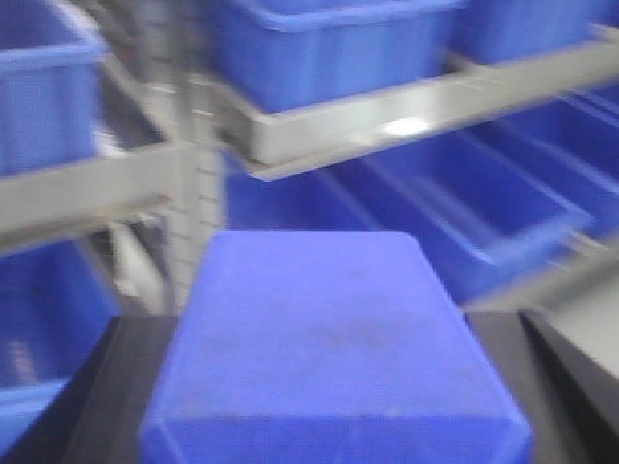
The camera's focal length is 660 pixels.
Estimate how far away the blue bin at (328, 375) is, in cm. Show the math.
Physical size ≈ 4.3 cm
Edge pixels: (161, 375), (496, 375)
Apparent size = 496 − 161 = 335 px
Distance from the camera = focal length × physical size / apparent size = 660 × 4.3 / 335 = 8.5 cm
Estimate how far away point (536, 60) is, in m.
1.22
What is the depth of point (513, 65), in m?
1.19
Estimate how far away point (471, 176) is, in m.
1.56
